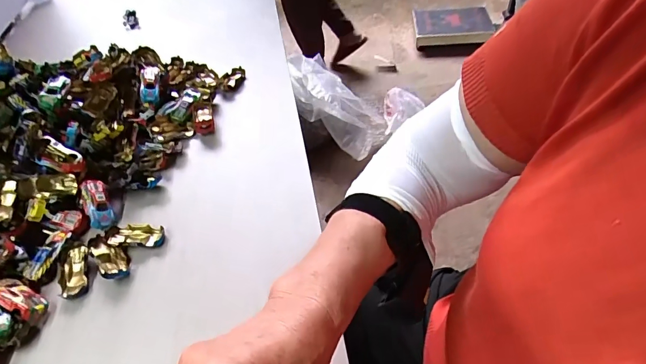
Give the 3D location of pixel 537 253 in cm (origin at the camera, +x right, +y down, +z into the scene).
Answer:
(11.8, 4.0, 22.0)

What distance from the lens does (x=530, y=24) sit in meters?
0.240

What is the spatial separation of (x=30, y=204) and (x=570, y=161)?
54.1 centimetres

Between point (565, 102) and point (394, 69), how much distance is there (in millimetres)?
1971

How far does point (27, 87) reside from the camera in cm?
53.3

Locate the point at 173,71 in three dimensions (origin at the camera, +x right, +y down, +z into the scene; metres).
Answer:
(-0.266, -0.196, 0.709)

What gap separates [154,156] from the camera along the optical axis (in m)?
0.549

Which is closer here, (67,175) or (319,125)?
(67,175)

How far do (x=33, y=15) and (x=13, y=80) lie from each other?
0.668m

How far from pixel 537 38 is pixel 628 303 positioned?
14.9 centimetres

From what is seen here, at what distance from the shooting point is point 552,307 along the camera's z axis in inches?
8.23

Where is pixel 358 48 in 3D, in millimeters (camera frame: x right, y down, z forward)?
(179, -676, 2020)

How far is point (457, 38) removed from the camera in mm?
2245

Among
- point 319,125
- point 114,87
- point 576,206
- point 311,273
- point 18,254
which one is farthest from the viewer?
point 319,125

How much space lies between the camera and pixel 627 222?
0.185 meters

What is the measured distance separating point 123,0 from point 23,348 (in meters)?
1.001

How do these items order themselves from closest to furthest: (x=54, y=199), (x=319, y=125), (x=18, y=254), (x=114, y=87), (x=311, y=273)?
(x=311, y=273), (x=18, y=254), (x=54, y=199), (x=114, y=87), (x=319, y=125)

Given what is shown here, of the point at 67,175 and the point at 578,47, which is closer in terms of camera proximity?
the point at 578,47

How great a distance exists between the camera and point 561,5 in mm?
222

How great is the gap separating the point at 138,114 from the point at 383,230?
46.7cm

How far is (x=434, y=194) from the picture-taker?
1.123 feet

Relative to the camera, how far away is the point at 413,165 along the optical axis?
13.62 inches

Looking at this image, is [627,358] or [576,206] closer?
[627,358]
